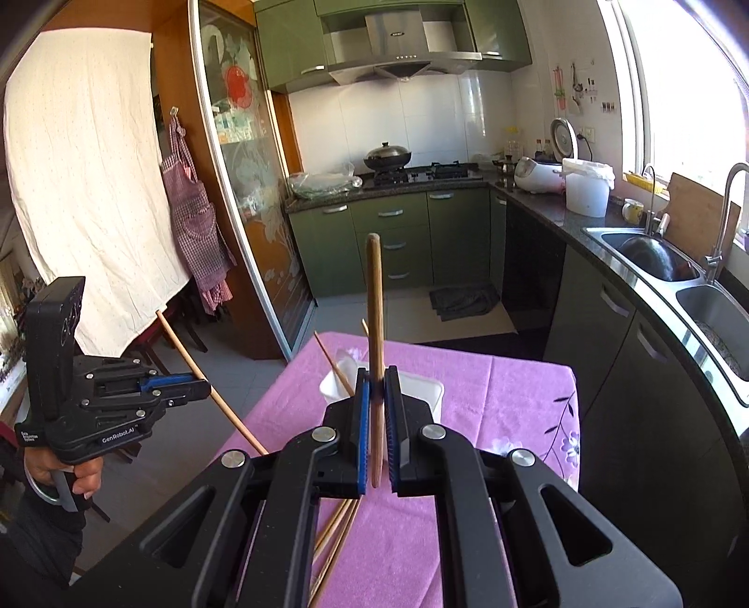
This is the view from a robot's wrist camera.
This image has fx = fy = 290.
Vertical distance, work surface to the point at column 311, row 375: 0.00 meters
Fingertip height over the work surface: 0.32 meters
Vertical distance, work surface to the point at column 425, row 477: 0.35 meters
